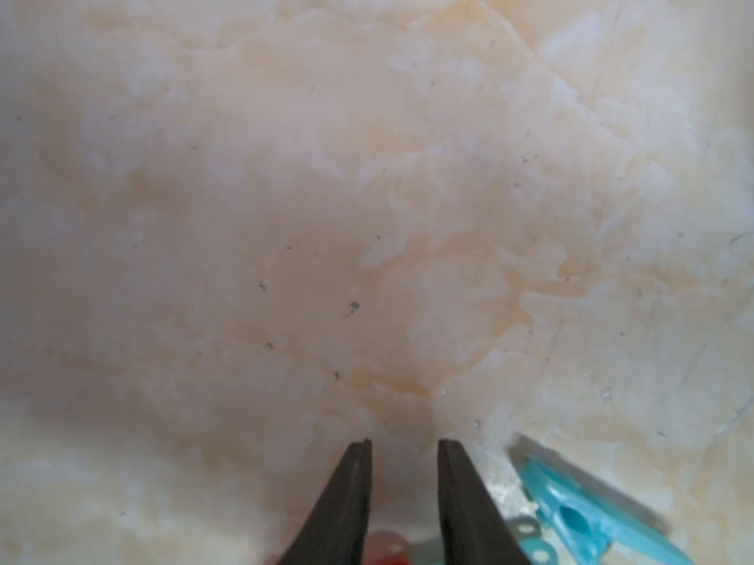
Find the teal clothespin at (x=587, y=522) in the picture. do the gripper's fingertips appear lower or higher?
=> The gripper's fingertips are higher in the picture.
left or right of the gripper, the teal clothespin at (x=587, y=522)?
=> From what I can see, right.
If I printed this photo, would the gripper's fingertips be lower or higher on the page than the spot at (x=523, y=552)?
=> In the photo, the gripper's fingertips appear higher than the spot at (x=523, y=552).
